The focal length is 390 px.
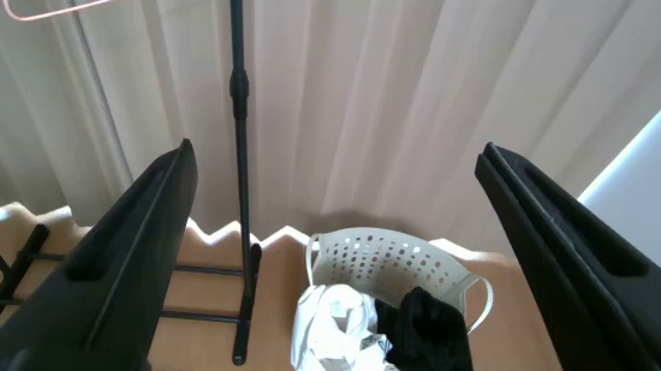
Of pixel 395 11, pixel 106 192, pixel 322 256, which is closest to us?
pixel 395 11

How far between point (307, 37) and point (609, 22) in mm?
636

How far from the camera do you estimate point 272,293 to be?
51.31 inches

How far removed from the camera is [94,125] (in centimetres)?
103.2

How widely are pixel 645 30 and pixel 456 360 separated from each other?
2.623ft

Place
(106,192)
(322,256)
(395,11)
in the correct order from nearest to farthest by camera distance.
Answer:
(395,11) < (322,256) < (106,192)

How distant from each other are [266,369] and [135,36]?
0.96 meters

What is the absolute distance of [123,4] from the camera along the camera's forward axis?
81.5 cm

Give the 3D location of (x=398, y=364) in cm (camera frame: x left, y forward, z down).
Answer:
(-15.0, 88.1, 39.8)

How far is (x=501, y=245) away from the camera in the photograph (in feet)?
4.85

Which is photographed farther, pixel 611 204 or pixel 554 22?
pixel 611 204

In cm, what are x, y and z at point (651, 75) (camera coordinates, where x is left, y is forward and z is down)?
(-74.1, 92.2, -25.6)

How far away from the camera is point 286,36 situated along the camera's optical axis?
854 millimetres

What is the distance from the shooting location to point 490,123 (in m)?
1.03

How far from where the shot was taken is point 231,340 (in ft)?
3.87

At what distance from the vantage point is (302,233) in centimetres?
144.7

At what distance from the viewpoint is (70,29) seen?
32.19 inches

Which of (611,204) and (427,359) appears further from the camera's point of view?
(611,204)

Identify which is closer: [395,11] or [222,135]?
[395,11]

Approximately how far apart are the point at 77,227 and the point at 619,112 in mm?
1713

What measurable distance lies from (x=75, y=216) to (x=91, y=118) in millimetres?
440

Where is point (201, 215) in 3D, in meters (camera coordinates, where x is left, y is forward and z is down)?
(0.447, 1.323, 0.103)

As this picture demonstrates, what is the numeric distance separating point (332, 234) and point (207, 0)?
2.138ft
